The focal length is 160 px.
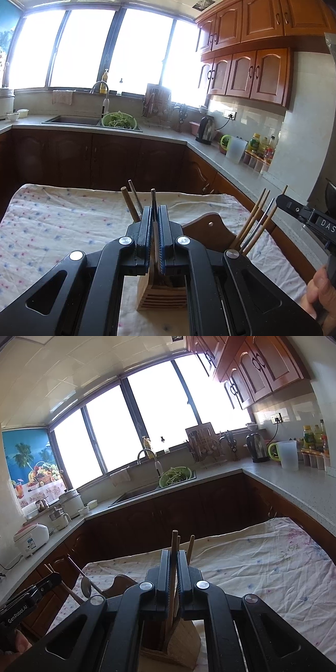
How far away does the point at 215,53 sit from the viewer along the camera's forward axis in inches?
46.94

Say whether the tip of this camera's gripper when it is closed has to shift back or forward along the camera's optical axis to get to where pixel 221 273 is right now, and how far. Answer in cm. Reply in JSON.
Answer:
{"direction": "back", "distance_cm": 6.9}

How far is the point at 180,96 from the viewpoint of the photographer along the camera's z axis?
5.929 ft

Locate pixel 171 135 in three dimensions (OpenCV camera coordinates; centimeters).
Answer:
(2.8, -26.3, 130.5)

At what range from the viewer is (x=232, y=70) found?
110.3 cm

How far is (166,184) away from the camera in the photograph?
1.362 meters

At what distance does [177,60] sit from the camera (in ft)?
5.324

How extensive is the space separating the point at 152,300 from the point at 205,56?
1867 millimetres

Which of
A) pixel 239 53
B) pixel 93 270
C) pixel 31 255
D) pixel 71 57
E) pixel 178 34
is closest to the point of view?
pixel 93 270

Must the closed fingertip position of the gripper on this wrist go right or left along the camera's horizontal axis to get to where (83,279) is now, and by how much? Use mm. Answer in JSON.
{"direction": "left", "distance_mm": 23}

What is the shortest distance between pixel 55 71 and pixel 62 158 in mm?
1173

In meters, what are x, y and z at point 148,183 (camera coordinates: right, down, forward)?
(-0.160, 0.129, 1.307)

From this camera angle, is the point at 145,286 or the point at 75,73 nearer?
the point at 145,286

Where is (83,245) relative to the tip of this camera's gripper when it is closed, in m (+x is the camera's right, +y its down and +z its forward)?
(-0.162, 0.130, 0.144)

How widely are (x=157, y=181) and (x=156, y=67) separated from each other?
130.6 centimetres

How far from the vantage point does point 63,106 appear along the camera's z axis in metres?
1.271

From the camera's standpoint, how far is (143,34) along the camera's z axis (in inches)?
53.86

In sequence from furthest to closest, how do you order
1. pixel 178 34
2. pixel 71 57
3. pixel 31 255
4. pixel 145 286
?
pixel 178 34, pixel 71 57, pixel 31 255, pixel 145 286

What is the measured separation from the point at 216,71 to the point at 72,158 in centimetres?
151.7

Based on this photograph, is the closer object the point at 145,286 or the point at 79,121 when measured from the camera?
the point at 145,286

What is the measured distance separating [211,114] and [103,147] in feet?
4.593

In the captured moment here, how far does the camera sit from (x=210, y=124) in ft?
4.333

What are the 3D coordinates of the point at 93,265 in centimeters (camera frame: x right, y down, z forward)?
(-3.3, 4.5, 5.8)

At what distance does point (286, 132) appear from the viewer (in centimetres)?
74.9

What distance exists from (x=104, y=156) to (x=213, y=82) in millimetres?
1227

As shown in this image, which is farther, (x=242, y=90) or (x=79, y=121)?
(x=79, y=121)

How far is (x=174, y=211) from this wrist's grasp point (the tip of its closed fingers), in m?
0.354
